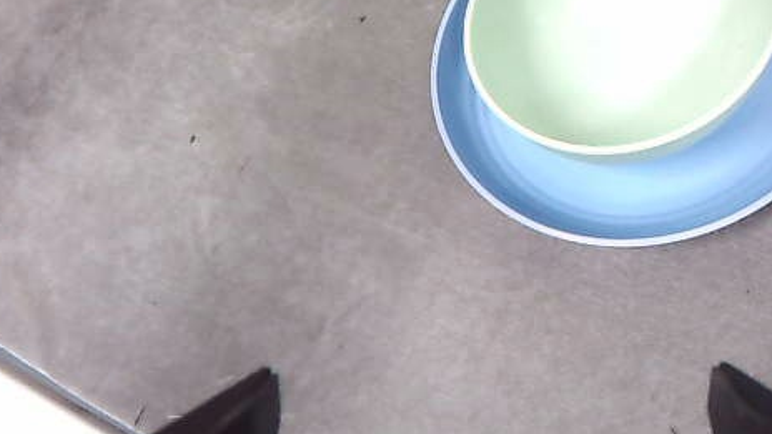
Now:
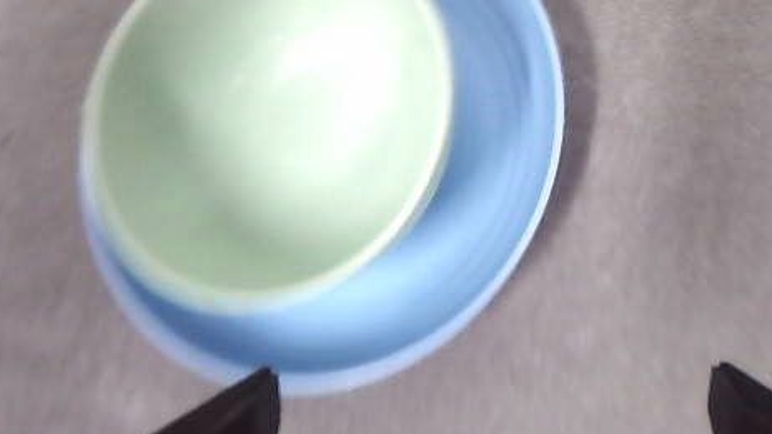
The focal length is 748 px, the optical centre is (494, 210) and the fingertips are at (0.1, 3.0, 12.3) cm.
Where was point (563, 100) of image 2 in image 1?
out of view
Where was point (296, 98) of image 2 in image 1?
[610, 32]
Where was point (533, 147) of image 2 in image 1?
out of view
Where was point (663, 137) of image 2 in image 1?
out of view
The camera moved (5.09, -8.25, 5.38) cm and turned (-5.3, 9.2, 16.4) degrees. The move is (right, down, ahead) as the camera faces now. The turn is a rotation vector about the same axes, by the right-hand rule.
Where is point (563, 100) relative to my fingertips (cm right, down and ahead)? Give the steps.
Same point in image 1: out of view, so can't triangulate
Depth by eye: about 27.4 cm
Right of the camera = (x - centre x) * depth / focal length = (563 - 494) * 27.4 / 748 = 2.5 cm
Down from the camera = (y - centre y) * depth / focal length = (100 - 210) * 27.4 / 748 = -4.0 cm
Offset = (right, down, depth) - fingertips = (2.5, -4.0, 27.4) - (0.1, 3.0, 12.3) = (2.4, -7.0, 15.1) cm
Between the fingers? no
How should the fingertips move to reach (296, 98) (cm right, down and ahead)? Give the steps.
Same point in image 1: (610, 32)
Lens distortion: small
Corrected for the turn = (610, 32) rotated by (5.3, -9.2, -16.4) degrees = (426, -50)
Parallax in y = -50 - 98 = -148 px
Pixels from centre = -50 - 210 = -260 px
Depth = (focal length * move down - pixels from centre * move ahead) / parallax = (748 * (-8.25) - (-260) * 5.38) / (-148) = (-6171 - (-1398.8)) / (-148) = -4772.2 / (-148) = 32.2 cm
Right of the camera = (x - centre x) * depth / focal length = (296 - 494) * 32.2 / 748 = -8.5 cm
Down from the camera = (y - centre y) * depth / focal length = (98 - 210) * 32.2 / 748 = -4.8 cm
Offset = (right, down, depth) - fingertips = (-8.5, -4.8, 32.2) - (0.1, 3.0, 12.3) = (-8.6, -7.8, 19.9) cm
Between the fingers? no
